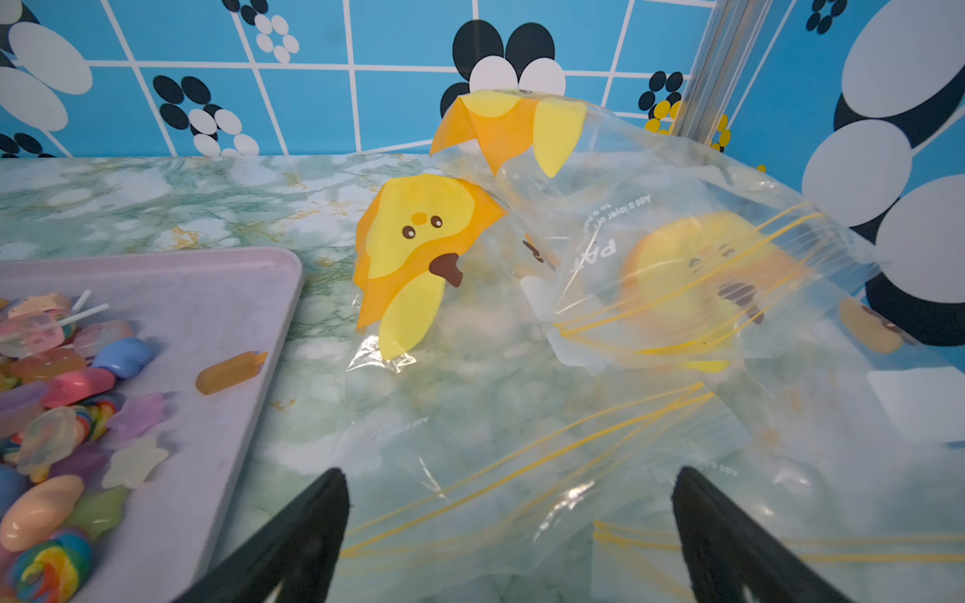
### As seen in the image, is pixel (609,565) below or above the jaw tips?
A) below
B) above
A) below

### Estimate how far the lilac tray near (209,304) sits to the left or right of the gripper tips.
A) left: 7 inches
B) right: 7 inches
A) left: 7 inches

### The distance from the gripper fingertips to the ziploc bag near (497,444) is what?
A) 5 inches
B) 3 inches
B) 3 inches

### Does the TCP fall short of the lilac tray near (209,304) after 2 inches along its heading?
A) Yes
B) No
A) Yes

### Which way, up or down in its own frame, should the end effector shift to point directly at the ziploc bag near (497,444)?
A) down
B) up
A) down

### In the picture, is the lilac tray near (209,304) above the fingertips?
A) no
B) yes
B) yes

